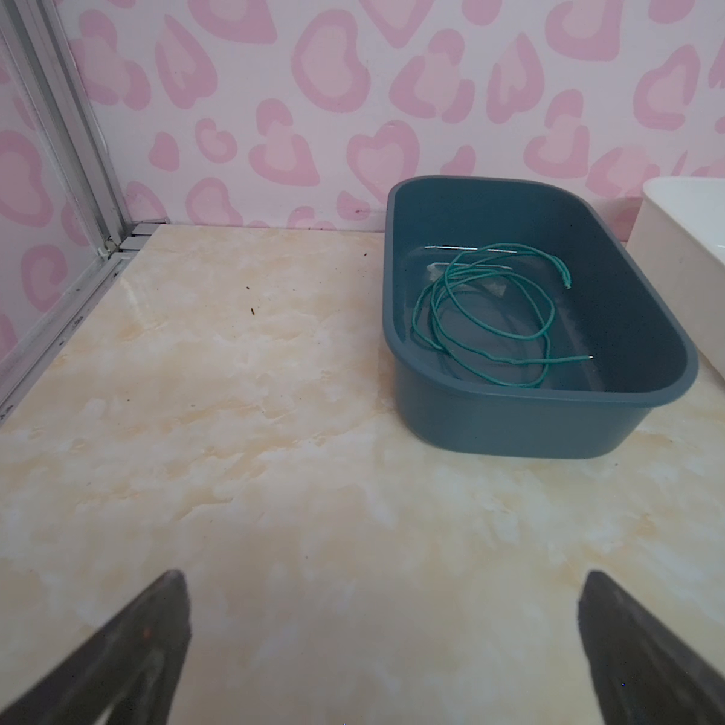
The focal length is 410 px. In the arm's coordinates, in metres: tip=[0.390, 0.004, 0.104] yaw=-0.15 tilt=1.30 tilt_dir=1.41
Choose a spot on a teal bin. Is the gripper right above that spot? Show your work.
Teal bin: pixel (504, 425)
Where the gripper would land: (365, 700)
Error right in the picture ≈ 0.068 m
Error up in the picture ≈ 0.096 m
Picture right, in the arm's axes = (cos(yaw), sin(yaw)) = (cos(-0.15), sin(-0.15)) = (0.989, -0.149)
Picture up, in the arm's axes = (-sin(yaw), cos(yaw)) = (0.149, 0.989)
Move = error right × picture right + error up × picture up = 0.068 × (0.989, -0.149) + 0.096 × (0.149, 0.989) = (0.082, 0.085) m
New position = tip + move = (0.390, 0.004) + (0.082, 0.085) = (0.472, 0.089) m
Distance to move = √(0.082² + 0.085²) = 0.118 m
Lined up (within 0.02 m)? 0.118 ≥ 0.02, so no
